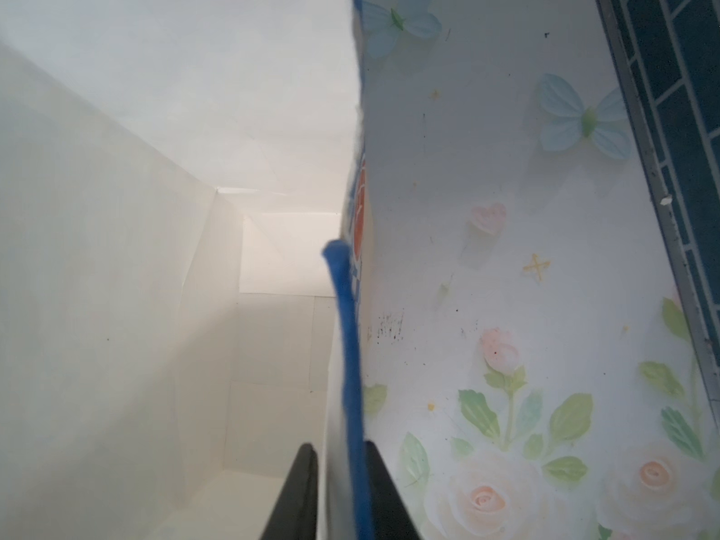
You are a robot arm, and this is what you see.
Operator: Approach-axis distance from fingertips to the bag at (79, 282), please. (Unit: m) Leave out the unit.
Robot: 0.097
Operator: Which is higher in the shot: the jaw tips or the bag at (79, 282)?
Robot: the bag at (79, 282)
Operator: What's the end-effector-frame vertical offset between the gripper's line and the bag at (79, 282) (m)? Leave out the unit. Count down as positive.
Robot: -0.007
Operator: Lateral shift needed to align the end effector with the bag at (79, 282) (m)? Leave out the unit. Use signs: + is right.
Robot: -0.149
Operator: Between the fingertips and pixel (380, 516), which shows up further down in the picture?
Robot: pixel (380, 516)
